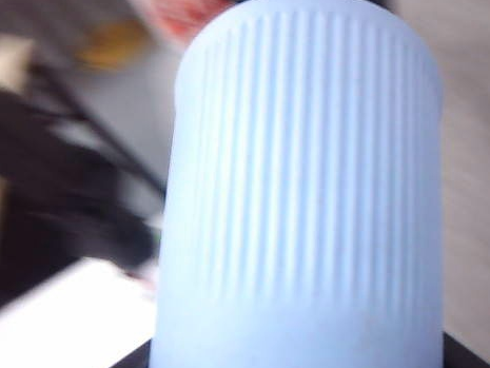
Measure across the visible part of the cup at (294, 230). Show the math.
Actual span ≈ 5.2 cm
Edges: (162, 231), (440, 230)
Span in the image = √((440 - 162)² + (231 - 230)²) = 278 px
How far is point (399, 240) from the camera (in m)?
0.080
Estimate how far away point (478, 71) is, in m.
0.501
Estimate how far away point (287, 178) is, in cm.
7.7
